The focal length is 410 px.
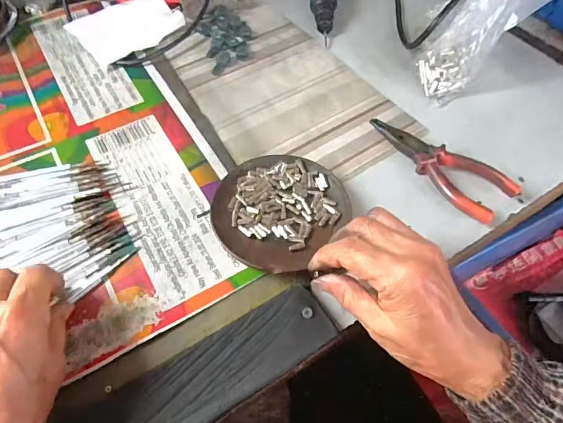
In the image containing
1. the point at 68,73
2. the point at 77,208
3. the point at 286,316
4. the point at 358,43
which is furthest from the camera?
the point at 358,43

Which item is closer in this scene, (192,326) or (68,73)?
(192,326)

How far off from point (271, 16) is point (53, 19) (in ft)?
0.901

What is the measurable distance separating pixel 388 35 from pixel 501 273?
12.98 inches

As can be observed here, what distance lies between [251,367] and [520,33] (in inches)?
20.79

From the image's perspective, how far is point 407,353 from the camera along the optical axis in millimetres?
249

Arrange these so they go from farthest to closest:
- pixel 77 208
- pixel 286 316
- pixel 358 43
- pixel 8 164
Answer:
pixel 358 43 > pixel 8 164 > pixel 77 208 > pixel 286 316

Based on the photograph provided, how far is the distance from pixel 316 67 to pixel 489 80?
0.196 meters

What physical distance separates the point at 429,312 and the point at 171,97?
33.8 centimetres

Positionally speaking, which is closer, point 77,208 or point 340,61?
point 77,208

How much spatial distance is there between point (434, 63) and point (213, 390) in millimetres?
388

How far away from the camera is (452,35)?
422 mm

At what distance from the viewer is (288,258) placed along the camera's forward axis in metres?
0.319

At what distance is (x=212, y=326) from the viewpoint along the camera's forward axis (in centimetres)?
30.2

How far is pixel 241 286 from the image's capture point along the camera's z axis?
316 millimetres

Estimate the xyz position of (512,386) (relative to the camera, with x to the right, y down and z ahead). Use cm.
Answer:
(13.5, 10.2, 23.8)

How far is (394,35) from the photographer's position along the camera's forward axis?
0.508m

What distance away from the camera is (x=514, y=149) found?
417mm

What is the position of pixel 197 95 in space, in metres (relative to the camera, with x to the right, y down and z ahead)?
(-0.092, -0.126, 0.445)

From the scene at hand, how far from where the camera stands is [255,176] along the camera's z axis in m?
0.362

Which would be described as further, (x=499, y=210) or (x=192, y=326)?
(x=499, y=210)

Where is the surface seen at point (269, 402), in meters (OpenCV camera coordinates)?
(-0.023, 0.369, 0.789)

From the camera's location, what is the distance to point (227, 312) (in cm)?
30.8
